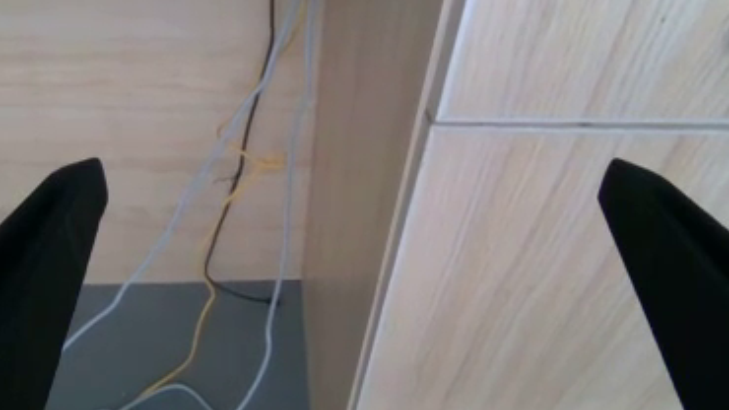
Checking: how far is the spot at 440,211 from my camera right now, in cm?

43.3cm

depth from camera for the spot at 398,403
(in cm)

62.7cm

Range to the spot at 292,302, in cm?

122.6cm

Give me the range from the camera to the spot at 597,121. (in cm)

39.6cm

